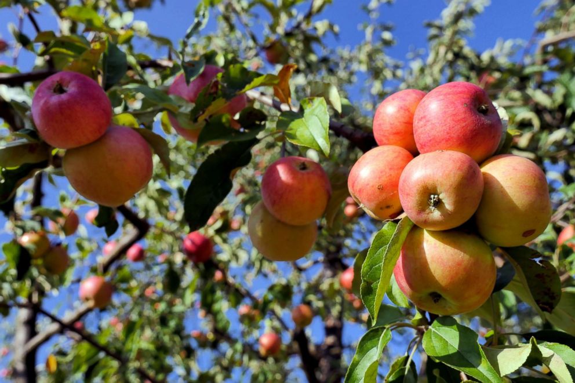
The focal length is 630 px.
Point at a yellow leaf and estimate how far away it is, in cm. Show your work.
Location: (284, 84)
Endpoints: (281, 101), (288, 64)
Apparent size = sqrt((288 - 281)^2 + (101 - 64)^2) = 38 px
Physical size: about 3.7 cm
Depth = focal length * physical size / apparent size = 630 * 3.7 / 38 = 61.3 cm
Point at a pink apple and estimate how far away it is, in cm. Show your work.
Location: (457, 121)
Endpoints: (414, 114), (502, 129)
Apparent size = sqrt((502 - 414)^2 + (129 - 114)^2) = 89 px
Physical size: about 6.6 cm
Depth = focal length * physical size / apparent size = 630 * 6.6 / 89 = 46.7 cm
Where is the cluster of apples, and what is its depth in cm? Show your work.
Location: (448, 193)
Endpoints: (426, 94), (475, 307)
Apparent size = sqrt((475 - 426)^2 + (307 - 94)^2) = 219 px
Physical size: about 15.6 cm
Depth = focal length * physical size / apparent size = 630 * 15.6 / 219 = 44.9 cm
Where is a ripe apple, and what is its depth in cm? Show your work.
Location: (446, 271)
Endpoints: (398, 261), (494, 281)
Apparent size = sqrt((494 - 398)^2 + (281 - 261)^2) = 98 px
Physical size: about 6.9 cm
Depth = focal length * physical size / apparent size = 630 * 6.9 / 98 = 44.4 cm
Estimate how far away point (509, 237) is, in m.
0.440
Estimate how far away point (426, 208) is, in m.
0.431
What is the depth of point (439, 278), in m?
0.440
